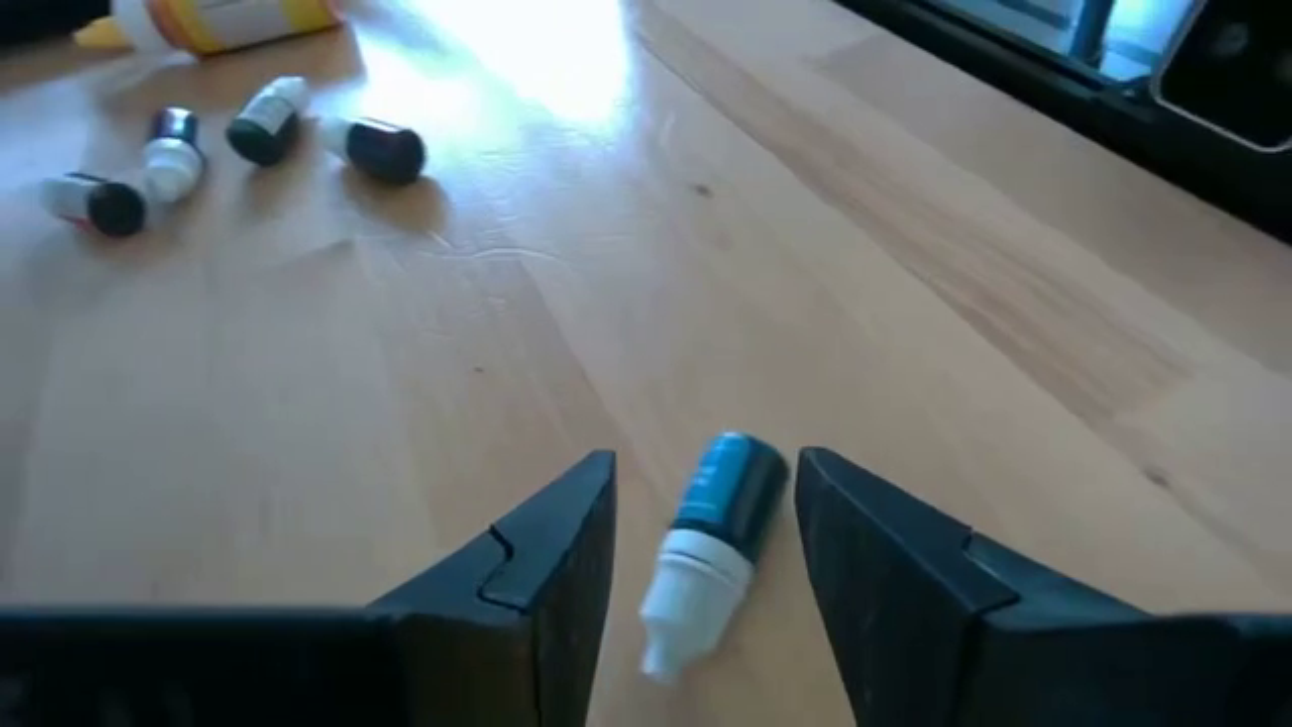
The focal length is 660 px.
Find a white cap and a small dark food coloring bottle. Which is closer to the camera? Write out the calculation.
White cap: at (701, 566), depth ≈ 11.8 cm
Small dark food coloring bottle: at (384, 150), depth ≈ 23.2 cm
Depths: 11.8 < 23.2
Closer to the camera: white cap
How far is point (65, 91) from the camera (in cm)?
34.6
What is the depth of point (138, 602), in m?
0.145
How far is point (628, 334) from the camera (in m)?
0.180
